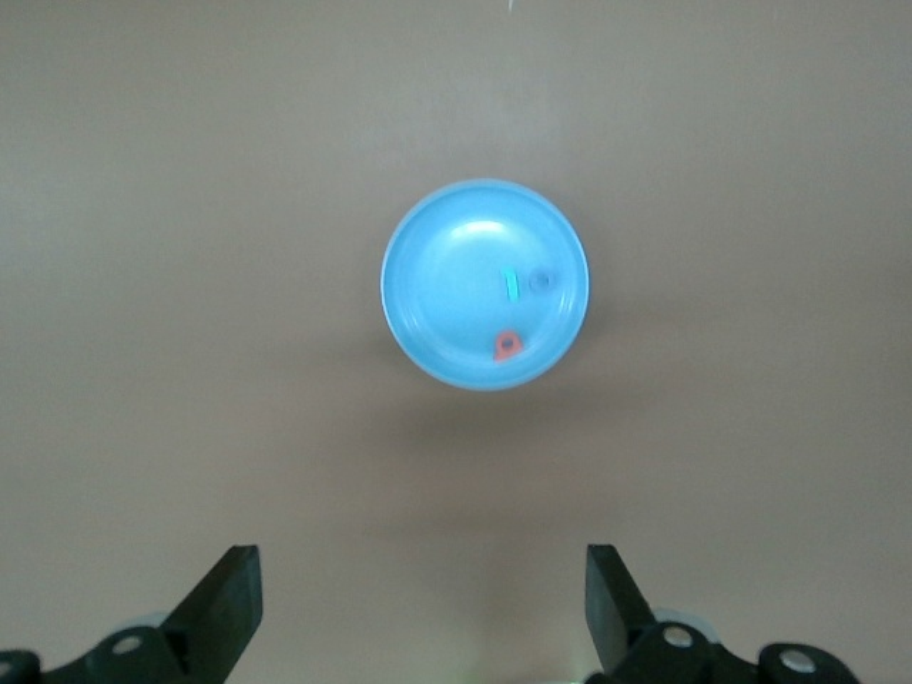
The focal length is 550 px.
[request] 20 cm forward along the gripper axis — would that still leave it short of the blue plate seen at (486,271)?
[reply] Yes.
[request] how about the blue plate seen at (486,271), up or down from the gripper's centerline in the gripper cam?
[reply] Up.
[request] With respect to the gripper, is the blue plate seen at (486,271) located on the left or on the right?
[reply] Right.
